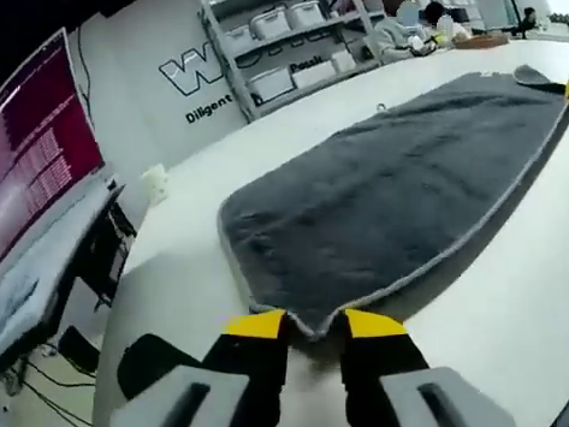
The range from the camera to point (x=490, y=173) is 18cm.
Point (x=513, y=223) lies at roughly 13cm from the camera.
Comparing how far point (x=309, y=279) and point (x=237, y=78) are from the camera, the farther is point (x=237, y=78).
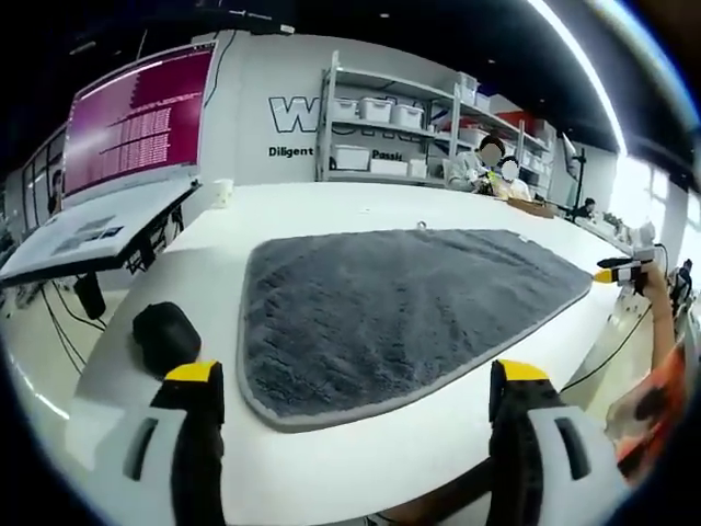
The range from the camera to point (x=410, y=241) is 45cm.
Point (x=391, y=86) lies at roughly 209cm from the camera.
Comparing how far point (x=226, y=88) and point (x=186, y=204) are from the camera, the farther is point (x=186, y=204).
